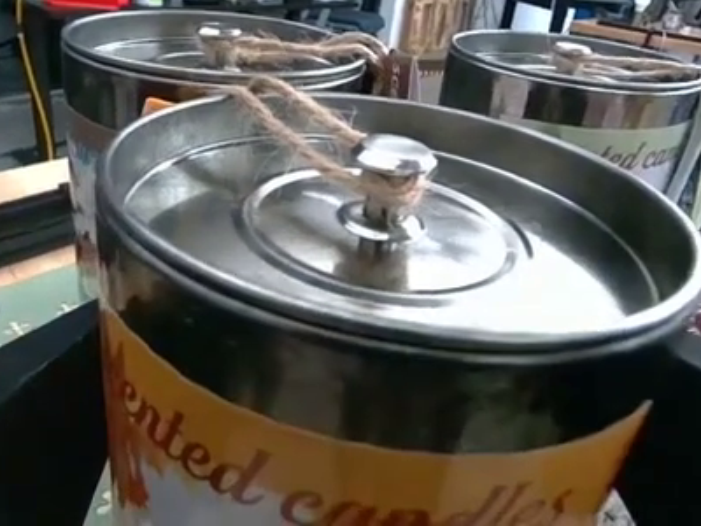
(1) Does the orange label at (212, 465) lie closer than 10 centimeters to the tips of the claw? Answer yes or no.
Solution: Yes.
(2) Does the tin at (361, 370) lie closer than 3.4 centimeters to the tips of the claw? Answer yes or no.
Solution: No.
